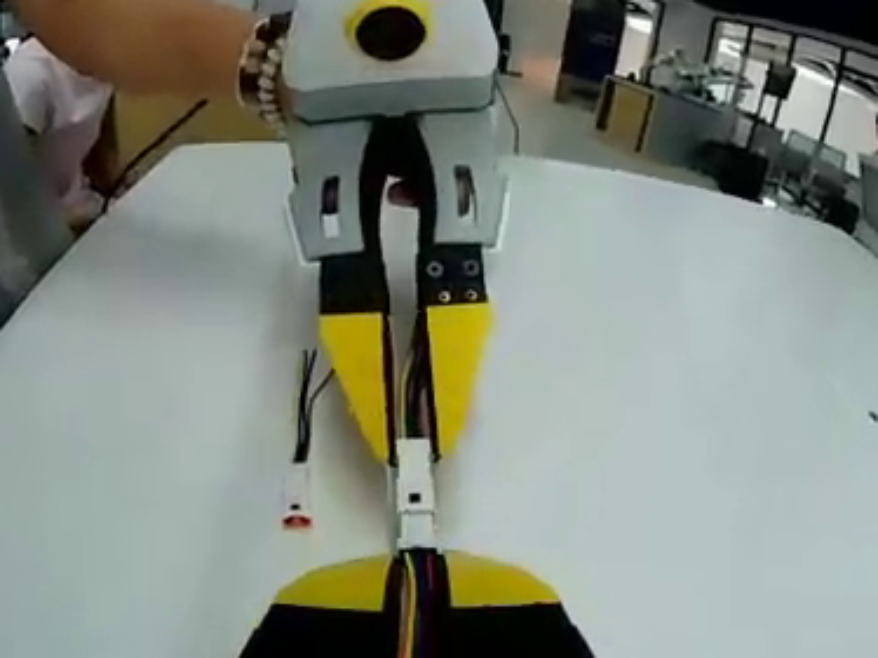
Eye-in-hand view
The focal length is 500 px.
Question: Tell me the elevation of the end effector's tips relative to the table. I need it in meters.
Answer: 0.037 m

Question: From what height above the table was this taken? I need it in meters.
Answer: 0.156 m

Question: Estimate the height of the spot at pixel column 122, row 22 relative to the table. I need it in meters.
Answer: 0.164 m

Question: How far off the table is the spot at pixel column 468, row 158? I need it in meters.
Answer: 0.108 m

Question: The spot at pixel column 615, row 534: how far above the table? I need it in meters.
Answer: 0.000 m

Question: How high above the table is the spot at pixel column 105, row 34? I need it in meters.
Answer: 0.157 m

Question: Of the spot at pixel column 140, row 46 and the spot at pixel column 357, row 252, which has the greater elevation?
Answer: The spot at pixel column 140, row 46

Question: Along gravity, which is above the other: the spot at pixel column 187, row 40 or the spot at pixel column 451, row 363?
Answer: The spot at pixel column 187, row 40

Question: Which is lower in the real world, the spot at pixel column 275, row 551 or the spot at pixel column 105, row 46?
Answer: The spot at pixel column 275, row 551

